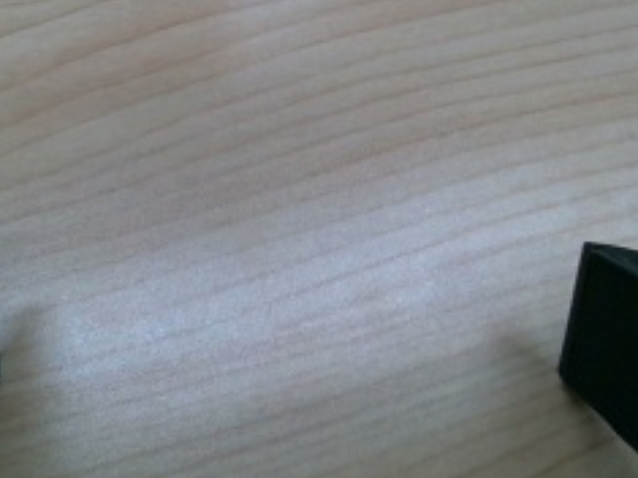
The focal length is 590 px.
Q1. Give me the range from the camera to the surface at (481, 99). I need it in cm. Number only.
A1. 12.7

Q2. Give me the range from the camera to the surface at (112, 403). I need it in cm. Number only.
A2. 9.0

Q3. Give me the range from the camera to the surface at (185, 354). I need it in cm. Number only.
A3. 9.5

